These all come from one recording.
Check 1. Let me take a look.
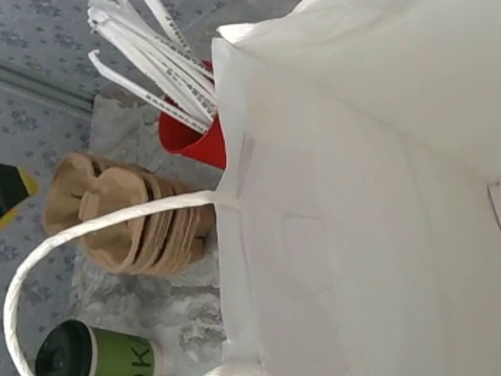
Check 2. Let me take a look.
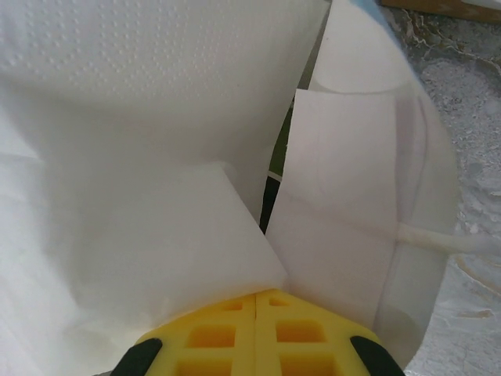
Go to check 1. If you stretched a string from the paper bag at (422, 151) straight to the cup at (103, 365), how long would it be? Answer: 41.8 cm
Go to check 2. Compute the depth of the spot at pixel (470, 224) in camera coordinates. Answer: 26.1 cm
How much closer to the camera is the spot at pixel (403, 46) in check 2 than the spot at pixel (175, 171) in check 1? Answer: 44.7 cm
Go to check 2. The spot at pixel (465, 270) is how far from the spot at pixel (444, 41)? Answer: 20.6 cm
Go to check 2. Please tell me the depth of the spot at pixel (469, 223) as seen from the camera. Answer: 26.1 cm
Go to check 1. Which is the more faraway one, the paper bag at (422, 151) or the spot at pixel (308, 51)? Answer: The paper bag at (422, 151)
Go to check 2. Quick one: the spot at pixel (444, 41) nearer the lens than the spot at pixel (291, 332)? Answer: Nope
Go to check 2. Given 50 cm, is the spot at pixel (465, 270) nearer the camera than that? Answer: Yep
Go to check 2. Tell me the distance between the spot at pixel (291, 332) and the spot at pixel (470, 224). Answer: 26.1 cm
